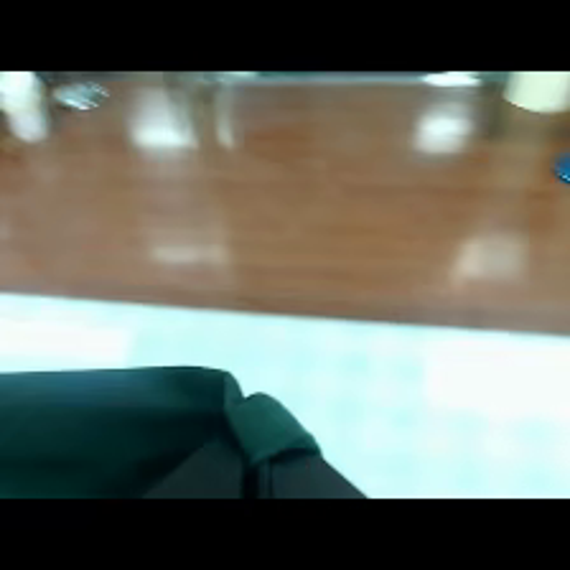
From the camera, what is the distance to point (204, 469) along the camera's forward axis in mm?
147
